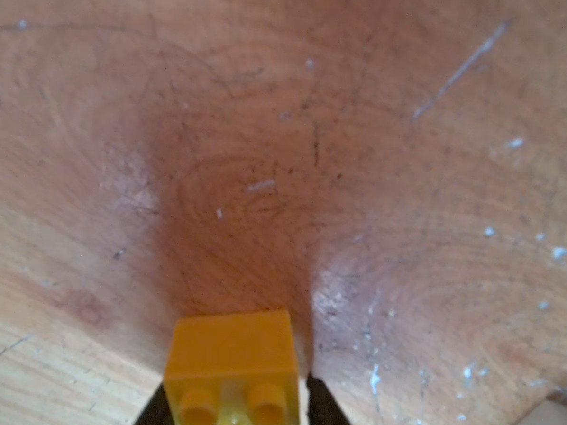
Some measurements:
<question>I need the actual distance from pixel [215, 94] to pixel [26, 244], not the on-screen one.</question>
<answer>6 cm.</answer>
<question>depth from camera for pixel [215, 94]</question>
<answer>7 cm.</answer>
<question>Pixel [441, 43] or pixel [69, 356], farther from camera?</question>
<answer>Pixel [69, 356].</answer>
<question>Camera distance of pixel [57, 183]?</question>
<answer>7 cm.</answer>
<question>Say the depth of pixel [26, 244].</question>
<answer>7 cm.</answer>
